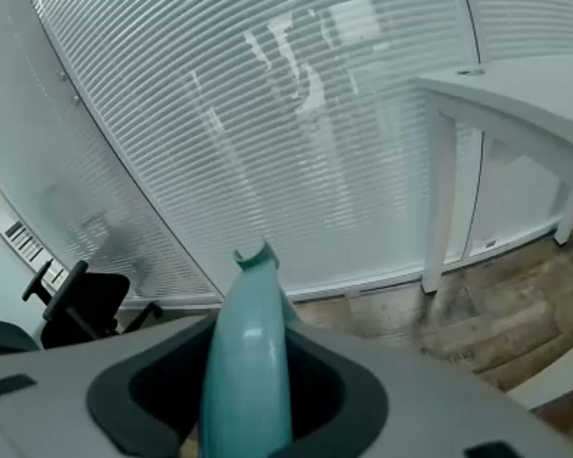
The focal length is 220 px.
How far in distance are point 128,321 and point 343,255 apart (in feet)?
4.409

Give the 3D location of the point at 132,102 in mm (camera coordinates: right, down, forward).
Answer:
(-431, -368, 462)

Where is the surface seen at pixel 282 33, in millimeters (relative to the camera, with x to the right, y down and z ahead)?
(9, -443, 388)

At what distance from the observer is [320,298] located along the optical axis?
0.950 meters

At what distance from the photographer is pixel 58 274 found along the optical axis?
132.2 cm

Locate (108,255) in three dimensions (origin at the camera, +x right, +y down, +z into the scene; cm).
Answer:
(-89.9, 14.9, 87.3)

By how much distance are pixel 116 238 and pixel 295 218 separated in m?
0.802

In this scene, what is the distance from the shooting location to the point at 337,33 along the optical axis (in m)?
0.386

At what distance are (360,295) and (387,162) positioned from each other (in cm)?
56.3

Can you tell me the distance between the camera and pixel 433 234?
0.642 m

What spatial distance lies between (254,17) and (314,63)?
0.578ft

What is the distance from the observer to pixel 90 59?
1.172 ft

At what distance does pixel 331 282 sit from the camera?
0.921 metres

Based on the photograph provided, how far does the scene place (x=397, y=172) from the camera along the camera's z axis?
60.5cm

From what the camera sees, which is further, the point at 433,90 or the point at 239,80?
the point at 239,80

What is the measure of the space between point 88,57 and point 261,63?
1.716ft

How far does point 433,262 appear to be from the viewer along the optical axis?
70.3 cm

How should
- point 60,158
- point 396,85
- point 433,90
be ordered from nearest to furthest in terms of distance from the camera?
point 433,90
point 396,85
point 60,158

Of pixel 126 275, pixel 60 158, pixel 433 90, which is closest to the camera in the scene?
pixel 433 90

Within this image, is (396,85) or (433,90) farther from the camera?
(396,85)

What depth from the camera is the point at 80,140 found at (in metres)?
0.509

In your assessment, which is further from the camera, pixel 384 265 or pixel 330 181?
pixel 384 265

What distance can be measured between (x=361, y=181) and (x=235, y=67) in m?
0.463
